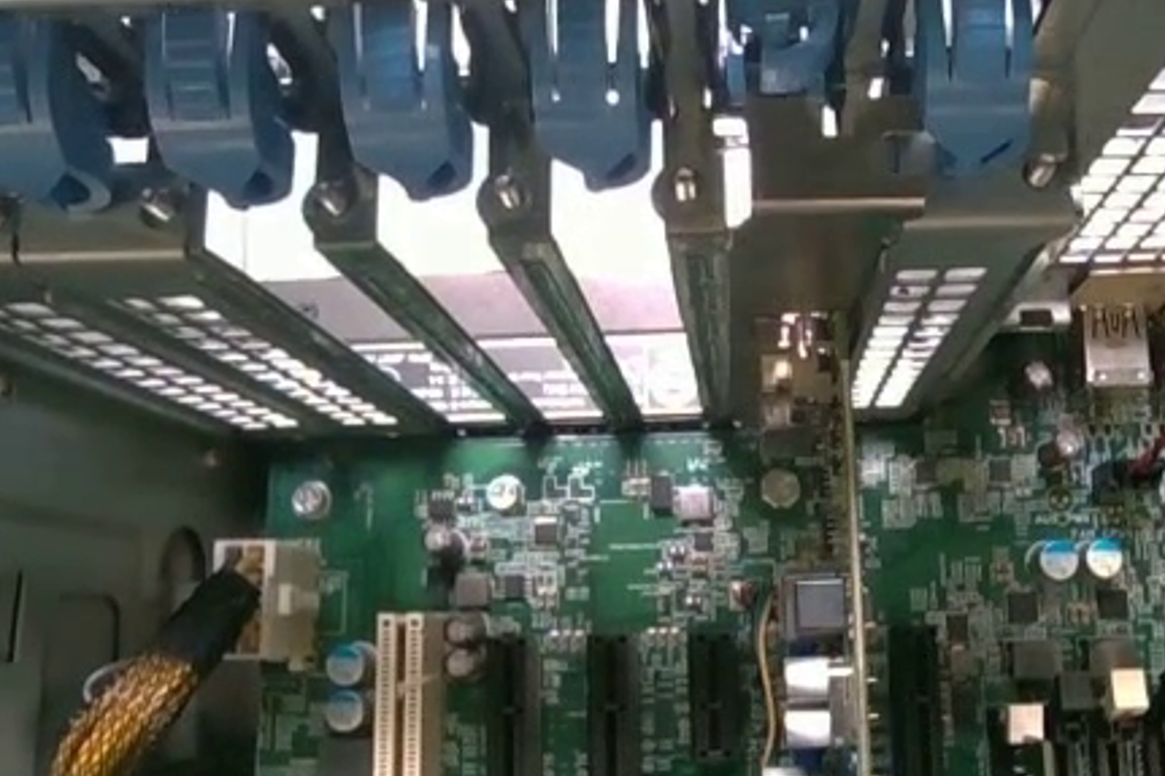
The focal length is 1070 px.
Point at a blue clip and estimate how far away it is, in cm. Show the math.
Pixel: (217, 109)
Opposite edges: (149, 122), (278, 93)
Size in the image = √((278 − 149)² + (122 − 93)²) = 132 px
True size ≈ 1.3 cm
Depth = focal length × true size ÷ size in the image = 1070 × 1.3 ÷ 132 = 10.5 cm
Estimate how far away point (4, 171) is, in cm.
11.3
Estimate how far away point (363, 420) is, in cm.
21.2
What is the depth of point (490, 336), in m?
0.168
